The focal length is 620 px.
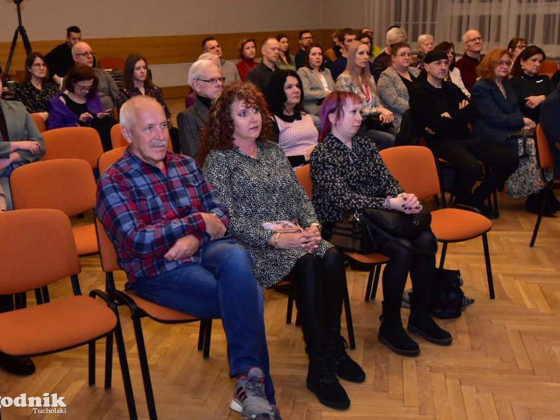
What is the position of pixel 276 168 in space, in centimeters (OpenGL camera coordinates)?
(-2, 18, -273)

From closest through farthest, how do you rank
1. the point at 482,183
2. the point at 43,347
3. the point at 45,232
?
the point at 43,347 < the point at 45,232 < the point at 482,183

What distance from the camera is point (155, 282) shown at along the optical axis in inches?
90.9

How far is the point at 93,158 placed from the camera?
13.3 feet

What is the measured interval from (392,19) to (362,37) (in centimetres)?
190

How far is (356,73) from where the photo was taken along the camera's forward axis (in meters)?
5.12

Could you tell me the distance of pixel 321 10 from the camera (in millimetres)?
12209

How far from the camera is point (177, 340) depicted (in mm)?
2961

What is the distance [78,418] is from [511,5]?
7.58 meters

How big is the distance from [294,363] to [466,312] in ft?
3.34

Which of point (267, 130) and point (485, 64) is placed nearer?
point (267, 130)

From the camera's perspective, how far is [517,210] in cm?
488

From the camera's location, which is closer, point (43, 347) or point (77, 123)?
point (43, 347)

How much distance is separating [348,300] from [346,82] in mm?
2661

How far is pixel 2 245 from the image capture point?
228 centimetres

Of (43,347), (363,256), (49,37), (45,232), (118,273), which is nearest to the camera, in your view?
(43,347)

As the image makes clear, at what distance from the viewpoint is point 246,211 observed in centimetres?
264

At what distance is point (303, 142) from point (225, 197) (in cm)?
147

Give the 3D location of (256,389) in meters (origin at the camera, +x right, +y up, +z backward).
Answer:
(-0.08, -0.63, -2.16)

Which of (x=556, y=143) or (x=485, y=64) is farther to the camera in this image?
(x=485, y=64)

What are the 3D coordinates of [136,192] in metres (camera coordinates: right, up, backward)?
(-0.55, 0.07, -2.34)

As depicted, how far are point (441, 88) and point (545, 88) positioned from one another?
1.33 m

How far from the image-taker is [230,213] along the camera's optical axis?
255cm
